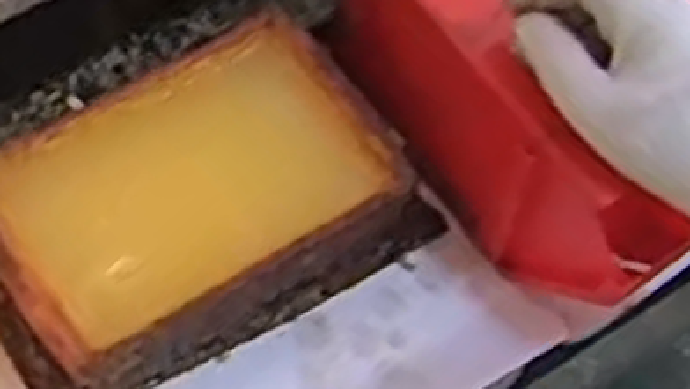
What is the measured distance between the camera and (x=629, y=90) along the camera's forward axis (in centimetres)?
57.2

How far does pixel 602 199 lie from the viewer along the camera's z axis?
23.99 inches

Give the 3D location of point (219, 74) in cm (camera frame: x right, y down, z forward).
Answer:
(-6.6, -6.3, 68.9)

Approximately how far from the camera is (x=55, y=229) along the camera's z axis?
65.2 centimetres

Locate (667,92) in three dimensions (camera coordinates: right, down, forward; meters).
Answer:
(0.138, -0.044, 0.563)

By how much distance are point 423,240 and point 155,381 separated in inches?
6.49

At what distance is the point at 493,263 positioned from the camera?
0.71 meters

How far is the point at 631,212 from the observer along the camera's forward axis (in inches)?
24.09

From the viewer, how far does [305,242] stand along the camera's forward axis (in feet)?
2.10

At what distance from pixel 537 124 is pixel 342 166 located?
0.11 metres

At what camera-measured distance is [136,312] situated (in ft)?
2.12

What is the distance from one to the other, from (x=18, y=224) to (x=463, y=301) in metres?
0.23

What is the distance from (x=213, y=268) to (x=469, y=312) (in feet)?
0.46

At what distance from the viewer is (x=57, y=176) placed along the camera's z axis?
0.66m

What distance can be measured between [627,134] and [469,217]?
15.8 cm

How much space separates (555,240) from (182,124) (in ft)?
0.65

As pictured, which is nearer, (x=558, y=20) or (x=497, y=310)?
(x=558, y=20)

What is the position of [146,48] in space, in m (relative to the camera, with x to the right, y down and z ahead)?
(-0.116, -0.085, 0.764)

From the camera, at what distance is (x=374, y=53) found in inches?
28.07

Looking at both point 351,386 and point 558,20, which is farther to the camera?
point 351,386

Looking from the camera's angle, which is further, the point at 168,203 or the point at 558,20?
the point at 168,203
